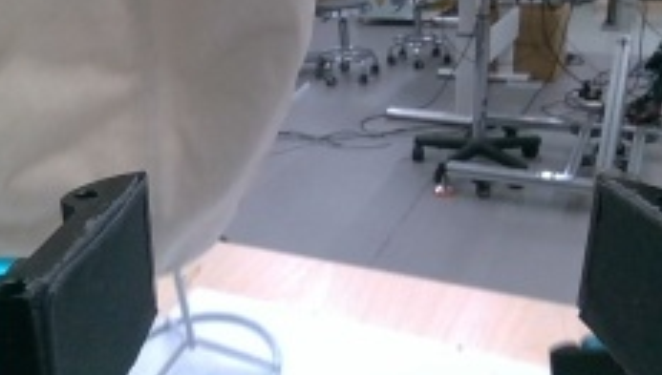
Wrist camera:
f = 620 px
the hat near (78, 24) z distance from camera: 0.257m
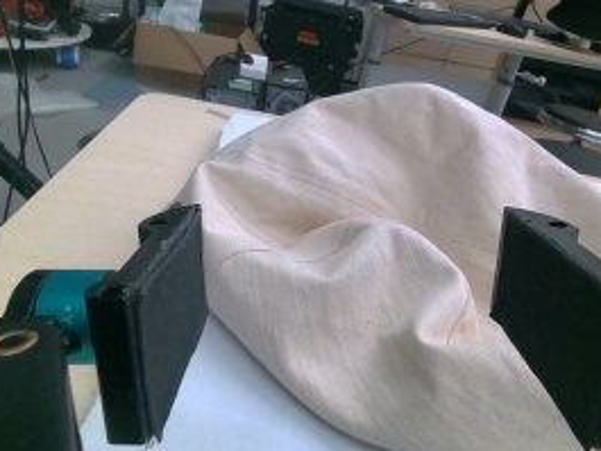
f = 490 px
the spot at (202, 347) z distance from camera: 0.197m
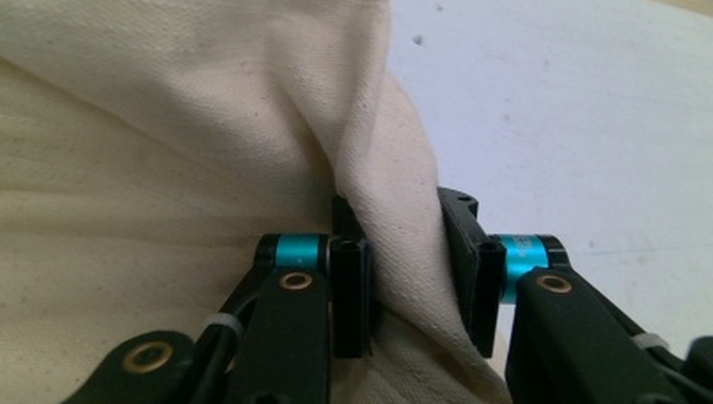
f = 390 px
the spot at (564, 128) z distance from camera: 0.203m
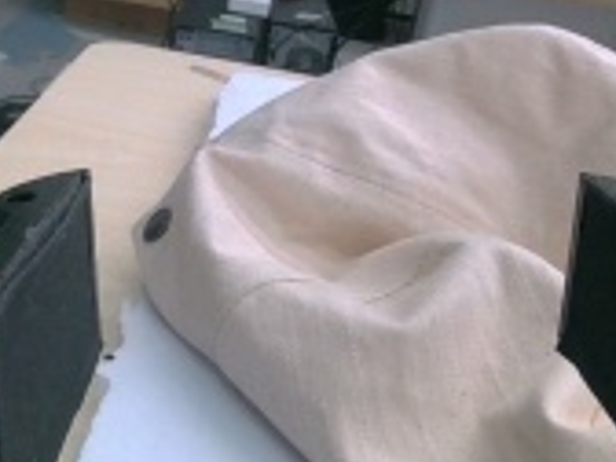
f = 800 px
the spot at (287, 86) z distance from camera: 0.449m
